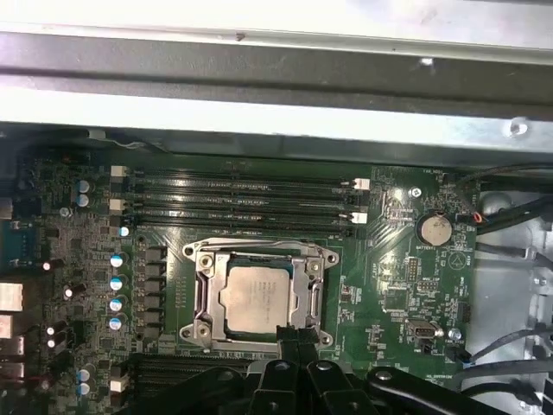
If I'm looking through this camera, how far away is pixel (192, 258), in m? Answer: In this image, the depth of pixel (192, 258) is roughly 0.228 m.
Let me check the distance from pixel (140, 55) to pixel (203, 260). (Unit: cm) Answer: The straight-line distance between pixel (140, 55) and pixel (203, 260) is 16.6 cm.
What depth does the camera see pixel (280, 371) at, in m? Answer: Pixel (280, 371) appears at a camera distance of 0.108 m.
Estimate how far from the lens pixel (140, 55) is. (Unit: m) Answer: The distance from the camera to pixel (140, 55) is 0.073 m.
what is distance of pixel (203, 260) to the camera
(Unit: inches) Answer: Pixel (203, 260) appears at a camera distance of 8.8 in.
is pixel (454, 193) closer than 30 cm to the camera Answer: Yes
